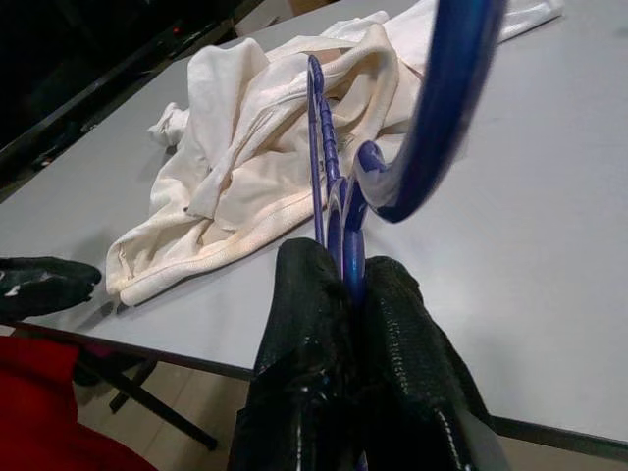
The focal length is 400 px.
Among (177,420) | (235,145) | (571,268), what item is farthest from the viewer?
(177,420)

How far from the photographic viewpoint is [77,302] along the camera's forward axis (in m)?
0.276

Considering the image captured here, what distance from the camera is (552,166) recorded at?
0.712 feet

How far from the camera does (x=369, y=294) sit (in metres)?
0.077

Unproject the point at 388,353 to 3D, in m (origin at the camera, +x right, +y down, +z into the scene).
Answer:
(0.012, 0.019, 0.063)

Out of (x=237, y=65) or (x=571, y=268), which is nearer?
(x=571, y=268)

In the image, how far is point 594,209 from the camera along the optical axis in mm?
187

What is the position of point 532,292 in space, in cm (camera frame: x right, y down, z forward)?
(9.4, 2.5, 16.9)

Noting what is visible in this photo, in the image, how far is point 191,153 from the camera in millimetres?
328

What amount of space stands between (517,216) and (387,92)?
4.51 inches

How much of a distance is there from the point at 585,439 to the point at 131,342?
0.233 m

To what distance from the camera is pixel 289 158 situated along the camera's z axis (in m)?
0.283

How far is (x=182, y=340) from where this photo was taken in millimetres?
231

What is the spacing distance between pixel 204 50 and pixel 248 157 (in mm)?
94

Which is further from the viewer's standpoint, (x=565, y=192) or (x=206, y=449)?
(x=206, y=449)

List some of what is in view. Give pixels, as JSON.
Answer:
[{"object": "blue bar", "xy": [338, 221]}]

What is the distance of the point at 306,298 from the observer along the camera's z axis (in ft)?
0.227

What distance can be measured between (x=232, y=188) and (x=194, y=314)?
9.0 centimetres
